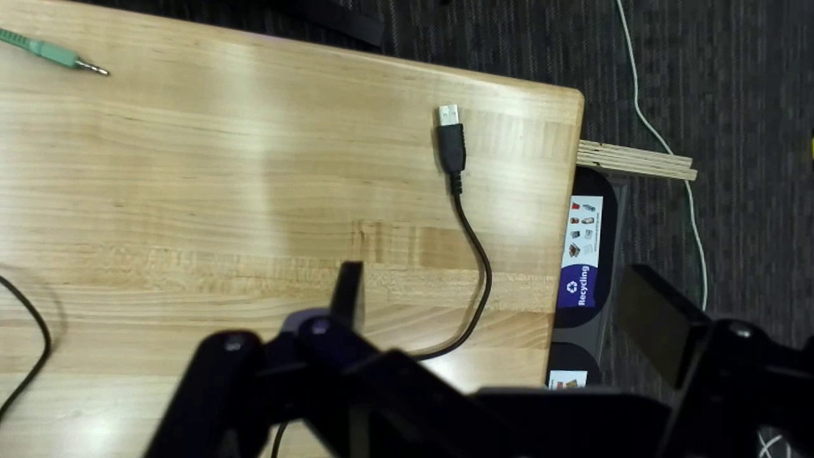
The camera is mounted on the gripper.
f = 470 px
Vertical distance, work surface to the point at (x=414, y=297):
0.0 inches
